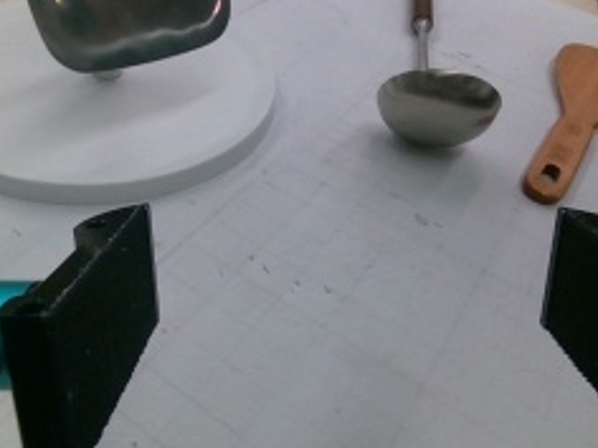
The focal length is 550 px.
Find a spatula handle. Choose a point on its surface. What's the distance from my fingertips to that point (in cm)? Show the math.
Where the fingertips would meet: at (343, 249), depth ~ 11.4 cm
Spatula handle: at (556, 163), depth ~ 33.4 cm
Ahead = object depth - fingertip depth = 33.4 - 11.4 = 22.0 cm
Right of the fingertips ~ 14.8 cm
Down from the fingertips ~ -3.8 cm
Total distance = sqrt(ahead**2 + right**2 + down**2) = sqrt(22.0**2 + 14.8**2 + (-3.8)**2) = 26.8 cm
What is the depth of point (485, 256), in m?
0.28
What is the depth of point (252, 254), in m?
0.26
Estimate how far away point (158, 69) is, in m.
0.35
